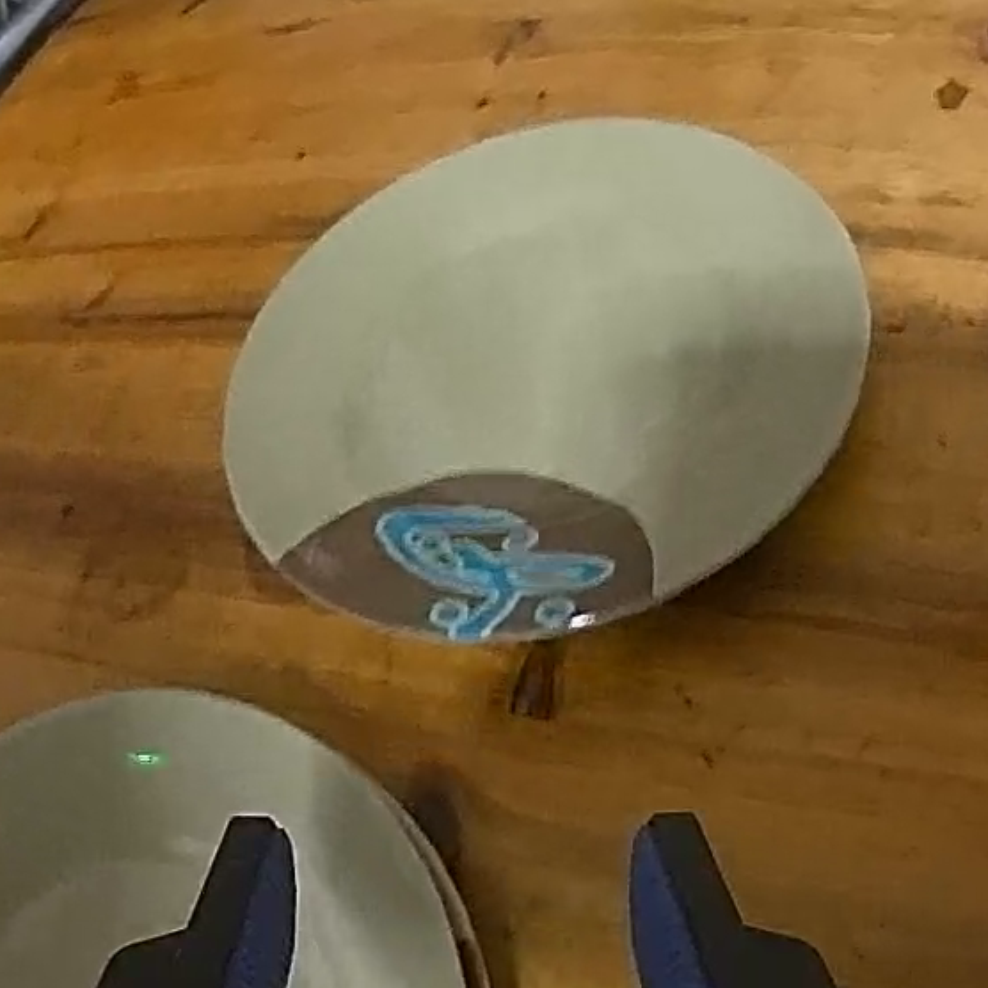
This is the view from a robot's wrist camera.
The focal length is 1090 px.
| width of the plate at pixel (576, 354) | 14.8 centimeters. |
